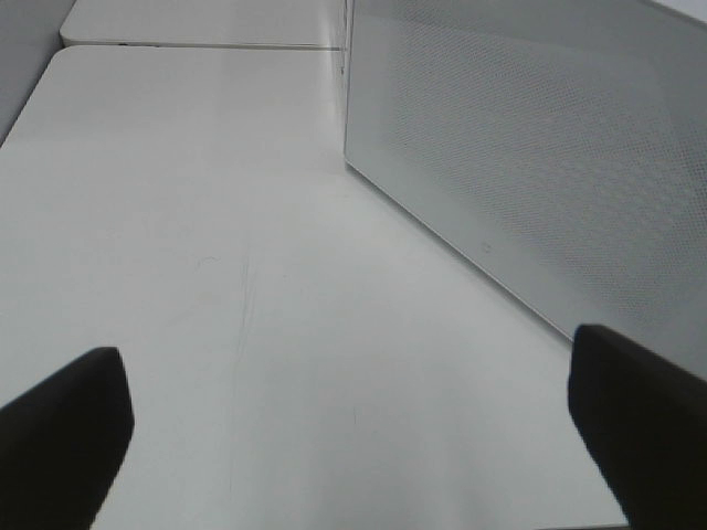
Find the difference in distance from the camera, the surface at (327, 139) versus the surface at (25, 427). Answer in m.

Roughly 0.497 metres

